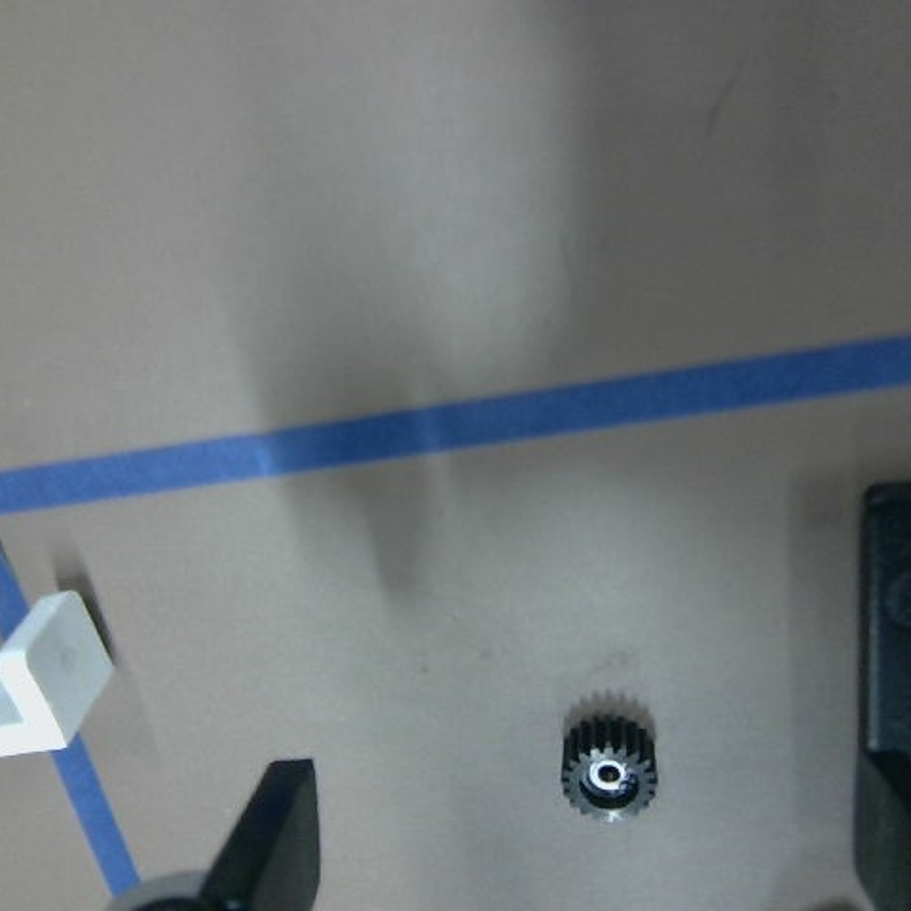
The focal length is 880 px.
Question: Before I do anything, I need to know how wide the gear near (610, 773) is. (Unit: millimeters)
Answer: 21 mm.

Question: Guess how far the gear near (610, 773) is from the lens. (Unit: millimeters)
Answer: 199 mm.

